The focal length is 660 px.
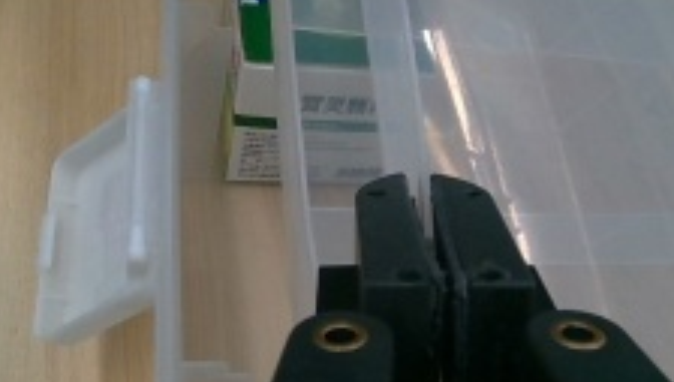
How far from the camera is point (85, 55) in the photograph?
32.2cm

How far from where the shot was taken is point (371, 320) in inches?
2.98

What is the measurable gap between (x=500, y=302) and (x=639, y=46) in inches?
7.54

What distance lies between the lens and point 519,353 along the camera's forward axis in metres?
0.073

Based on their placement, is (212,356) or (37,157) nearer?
(212,356)

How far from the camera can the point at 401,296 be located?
82 mm

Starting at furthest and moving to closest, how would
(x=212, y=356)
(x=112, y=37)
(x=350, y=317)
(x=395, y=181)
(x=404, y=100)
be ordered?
(x=112, y=37) > (x=212, y=356) > (x=404, y=100) > (x=395, y=181) > (x=350, y=317)

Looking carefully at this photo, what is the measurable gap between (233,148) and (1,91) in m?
0.113

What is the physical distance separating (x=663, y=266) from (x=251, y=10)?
17.3cm

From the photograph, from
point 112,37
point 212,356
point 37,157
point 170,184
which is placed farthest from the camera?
point 112,37

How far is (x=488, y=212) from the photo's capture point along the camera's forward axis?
10.0cm

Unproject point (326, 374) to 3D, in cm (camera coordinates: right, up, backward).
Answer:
(-0.1, -1.9, -6.7)

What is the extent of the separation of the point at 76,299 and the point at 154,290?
3.3 cm

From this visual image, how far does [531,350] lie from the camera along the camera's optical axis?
0.227ft

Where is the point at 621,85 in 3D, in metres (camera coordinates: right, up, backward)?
(0.101, 0.037, -0.227)

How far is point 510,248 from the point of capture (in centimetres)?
8.8

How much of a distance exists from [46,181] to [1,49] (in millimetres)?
79

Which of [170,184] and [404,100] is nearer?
[404,100]

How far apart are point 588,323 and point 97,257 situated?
156 millimetres

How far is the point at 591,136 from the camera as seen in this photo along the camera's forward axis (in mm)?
217

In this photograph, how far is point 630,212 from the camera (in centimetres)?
20.6

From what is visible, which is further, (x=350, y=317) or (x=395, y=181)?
(x=395, y=181)

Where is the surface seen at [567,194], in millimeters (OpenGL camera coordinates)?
(74, -1, -205)
